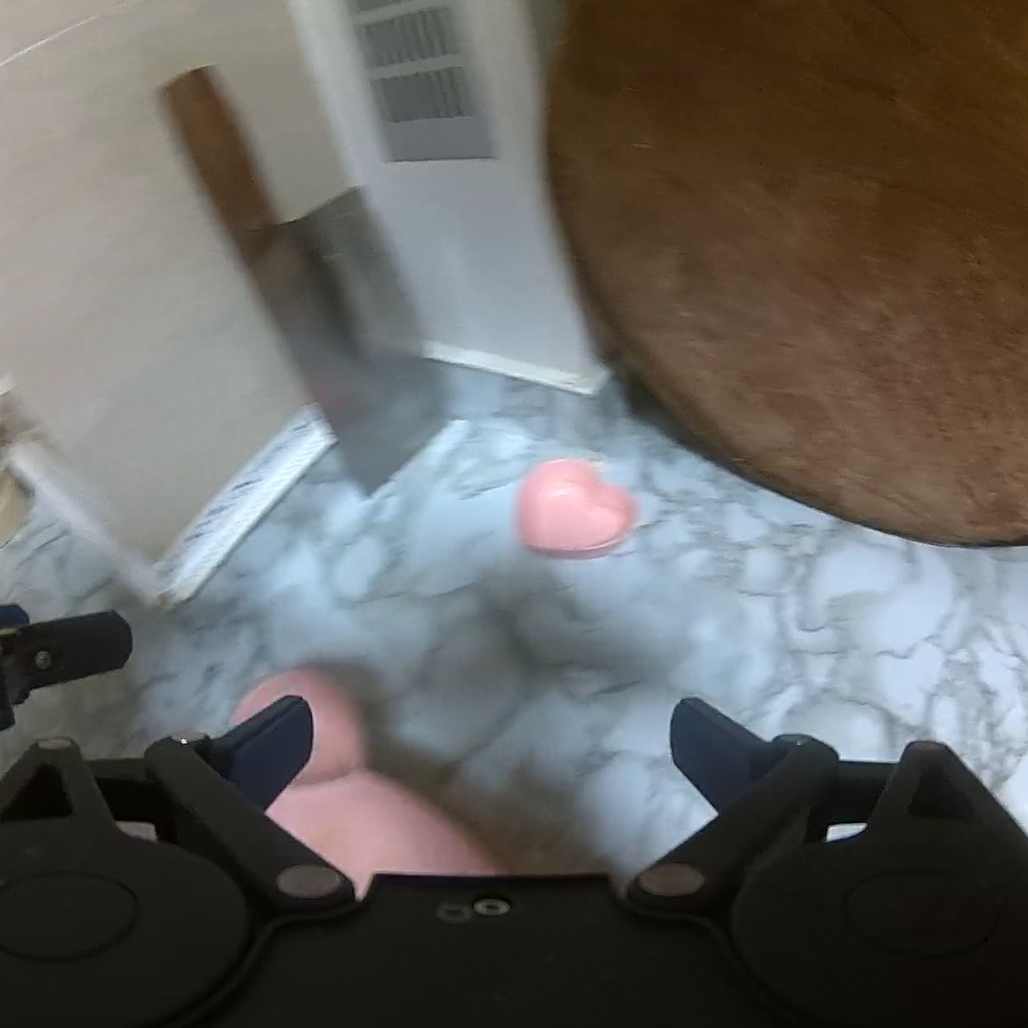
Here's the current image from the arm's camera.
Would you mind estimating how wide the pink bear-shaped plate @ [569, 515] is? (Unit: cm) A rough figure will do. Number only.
7
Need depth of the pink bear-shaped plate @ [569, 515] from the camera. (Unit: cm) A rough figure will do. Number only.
37
